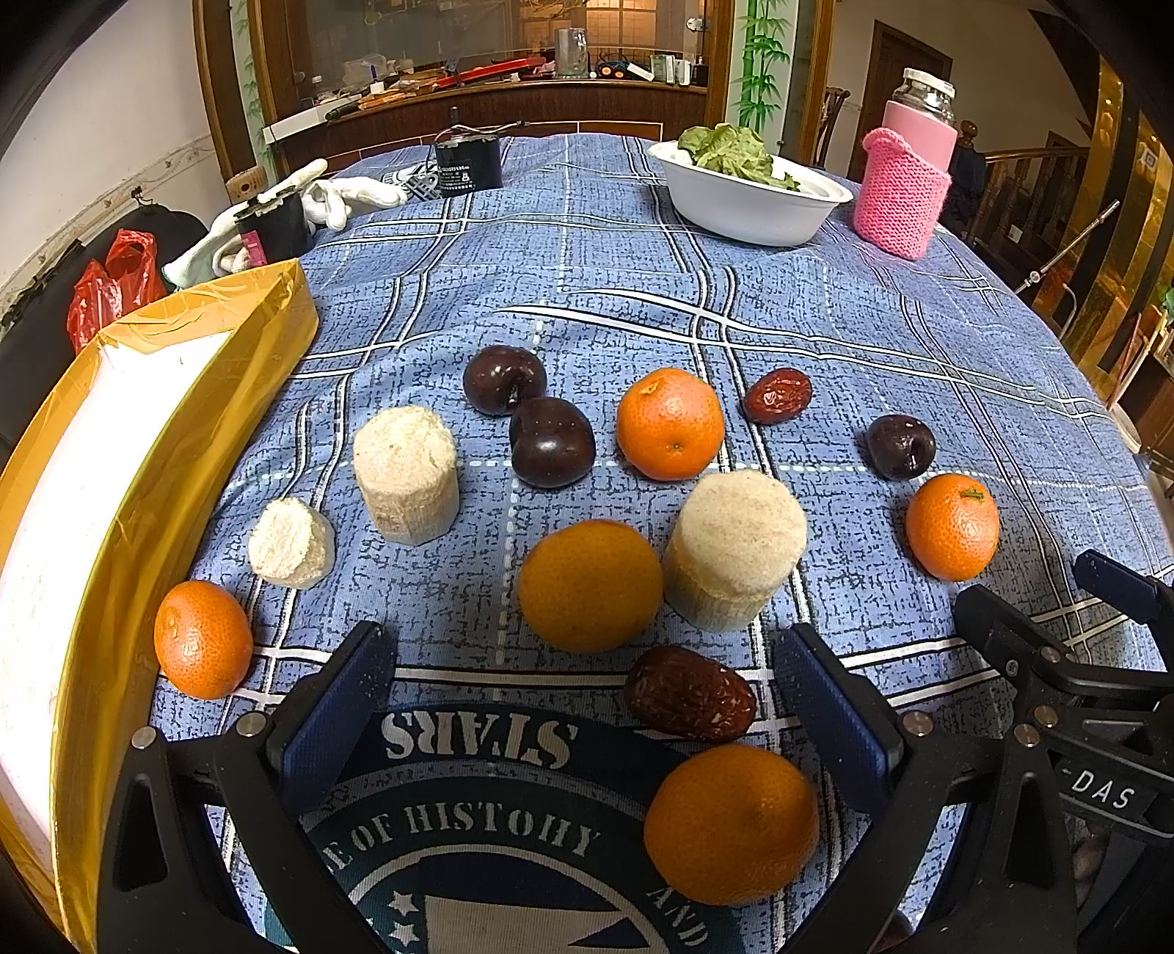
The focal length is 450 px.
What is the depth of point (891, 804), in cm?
4.4
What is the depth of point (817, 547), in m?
0.127
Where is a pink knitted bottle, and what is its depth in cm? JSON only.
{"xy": [902, 194], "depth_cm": 24.0}
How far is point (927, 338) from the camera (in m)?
0.210
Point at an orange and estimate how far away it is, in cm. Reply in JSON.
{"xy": [670, 425], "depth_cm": 12.1}
